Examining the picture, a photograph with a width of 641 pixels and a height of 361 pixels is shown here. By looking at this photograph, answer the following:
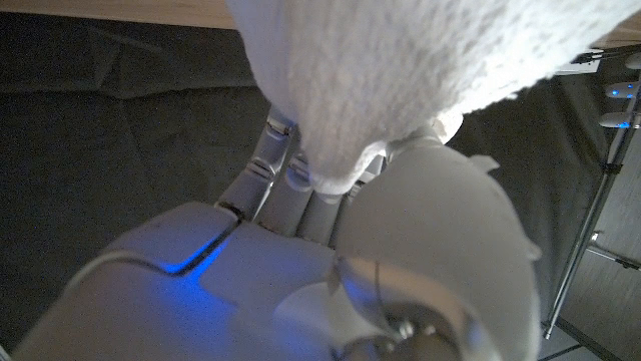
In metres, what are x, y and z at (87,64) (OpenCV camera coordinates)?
(-0.372, -0.180, 0.350)

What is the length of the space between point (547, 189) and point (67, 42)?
1.10 metres

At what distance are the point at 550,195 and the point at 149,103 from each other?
1.01m

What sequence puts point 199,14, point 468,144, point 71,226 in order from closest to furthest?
point 199,14, point 71,226, point 468,144

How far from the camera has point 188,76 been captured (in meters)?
0.38

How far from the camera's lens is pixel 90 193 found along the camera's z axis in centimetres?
40.1

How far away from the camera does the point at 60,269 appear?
42.7cm

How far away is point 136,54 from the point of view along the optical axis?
1.168 ft

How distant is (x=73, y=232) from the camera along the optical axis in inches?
16.31

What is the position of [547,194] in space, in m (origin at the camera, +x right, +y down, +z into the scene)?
(0.649, 0.015, 0.647)

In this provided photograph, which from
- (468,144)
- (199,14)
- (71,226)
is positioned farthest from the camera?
(468,144)

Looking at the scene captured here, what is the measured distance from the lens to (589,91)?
60.5 centimetres

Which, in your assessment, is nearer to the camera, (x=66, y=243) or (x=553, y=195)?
(x=66, y=243)

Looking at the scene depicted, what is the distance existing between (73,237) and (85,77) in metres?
0.27

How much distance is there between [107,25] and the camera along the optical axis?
1.108ft

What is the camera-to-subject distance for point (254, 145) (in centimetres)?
43.9

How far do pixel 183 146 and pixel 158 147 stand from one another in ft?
0.13

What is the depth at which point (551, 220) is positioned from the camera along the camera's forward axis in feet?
2.19

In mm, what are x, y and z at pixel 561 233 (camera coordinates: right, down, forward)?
(729, 127, 685)

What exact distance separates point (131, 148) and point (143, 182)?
58 millimetres

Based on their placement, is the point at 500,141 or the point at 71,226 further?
the point at 500,141

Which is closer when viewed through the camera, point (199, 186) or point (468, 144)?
point (199, 186)

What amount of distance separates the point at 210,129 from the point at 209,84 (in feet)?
0.24
